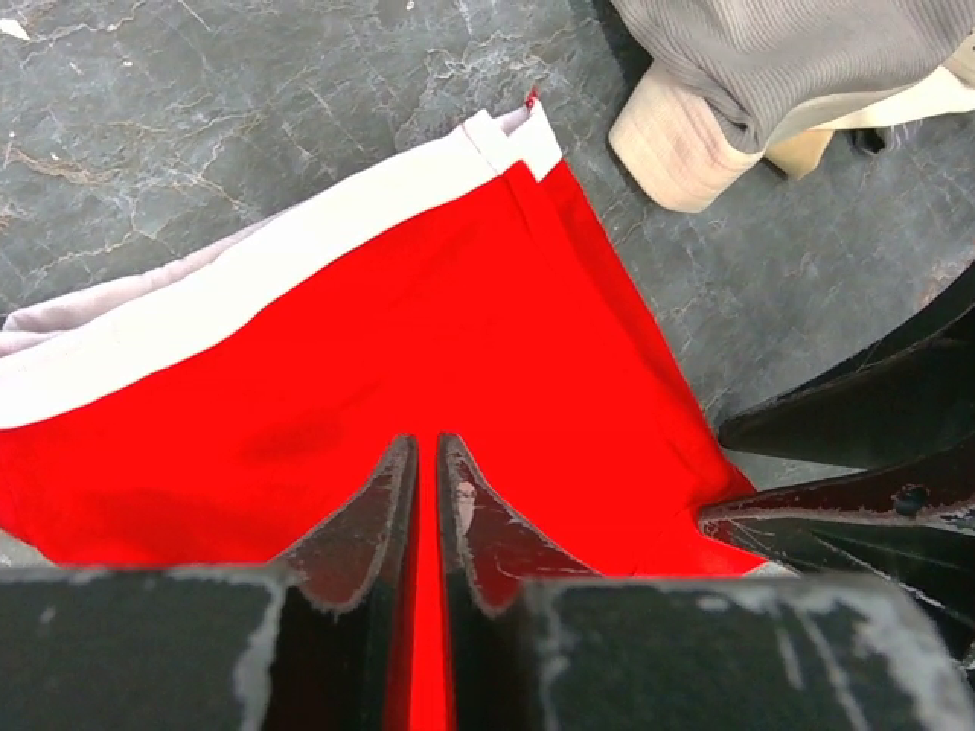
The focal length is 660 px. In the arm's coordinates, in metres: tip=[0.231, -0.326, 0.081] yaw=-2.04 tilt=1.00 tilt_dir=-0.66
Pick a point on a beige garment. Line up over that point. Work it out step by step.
Beige garment: at (799, 166)
Spot straight below the gripper: (371, 443)
Offset right in the picture ≈ 0.169 m
Offset up in the picture ≈ 0.107 m
Picture right, in the arm's axes = (cos(yaw), sin(yaw)) = (cos(-2.04), sin(-2.04)) = (-0.452, -0.892)
Picture up, in the arm's axes = (-sin(yaw), cos(yaw)) = (0.892, -0.452)
Move = offset right × picture right + offset up × picture up = 0.169 × (-0.452, -0.892) + 0.107 × (0.892, -0.452) = (0.019, -0.199) m
Target = tip + move = (0.231, -0.326) + (0.019, -0.199) = (0.250, -0.525) m
Length of the move = √(0.019² + (-0.199)²) = 0.200 m
Lined up before moving (within 0.02 m)? 0.200 ≥ 0.02, so no
